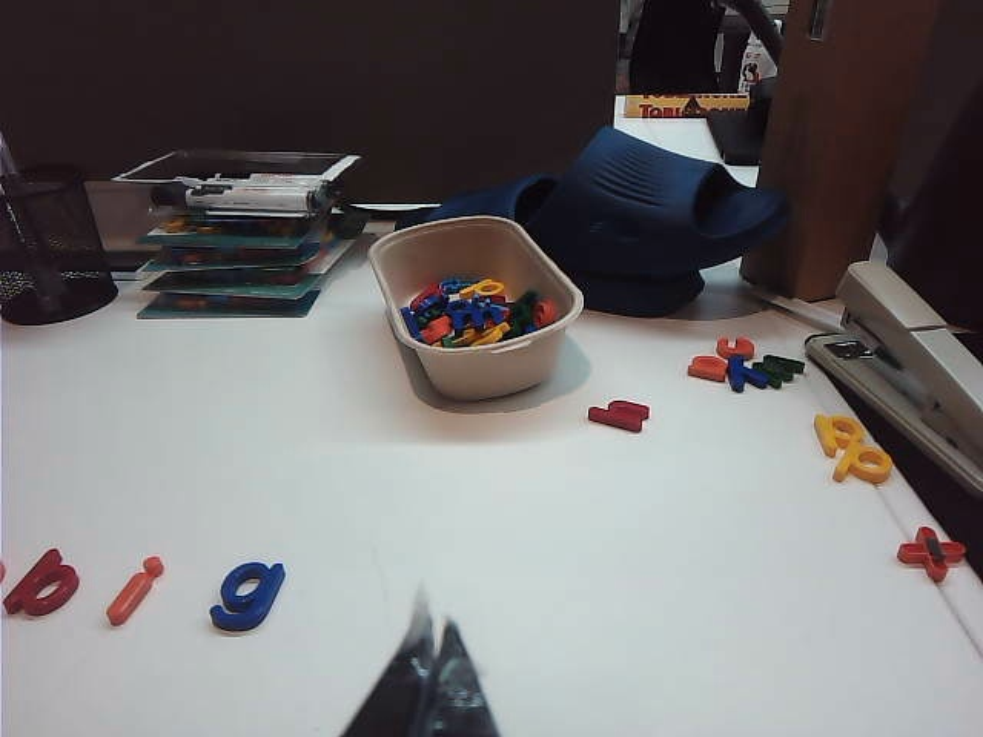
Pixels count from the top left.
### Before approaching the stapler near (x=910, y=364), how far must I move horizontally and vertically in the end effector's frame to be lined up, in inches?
right 8.9 in / down 4.7 in

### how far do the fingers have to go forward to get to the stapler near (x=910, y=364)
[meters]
0.270 m

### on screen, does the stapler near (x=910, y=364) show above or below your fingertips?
above

